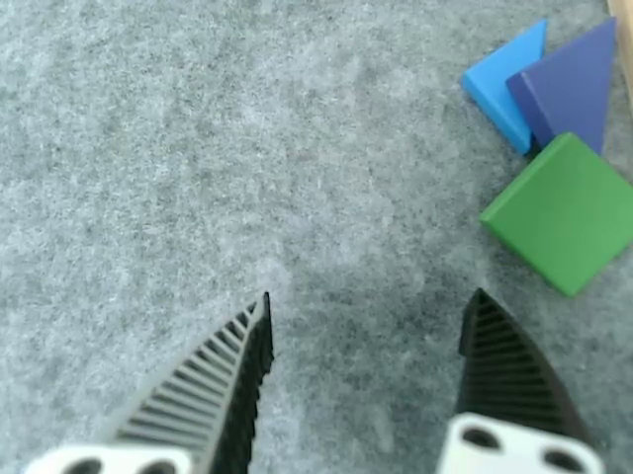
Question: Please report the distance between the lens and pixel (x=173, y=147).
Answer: 0.170 metres

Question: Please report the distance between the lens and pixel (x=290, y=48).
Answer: 0.173 metres

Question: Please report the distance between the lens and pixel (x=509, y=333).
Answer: 0.102 metres

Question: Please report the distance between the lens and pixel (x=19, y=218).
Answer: 0.172 metres

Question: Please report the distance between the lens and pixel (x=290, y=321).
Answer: 0.147 metres

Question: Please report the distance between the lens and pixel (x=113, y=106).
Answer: 0.179 metres

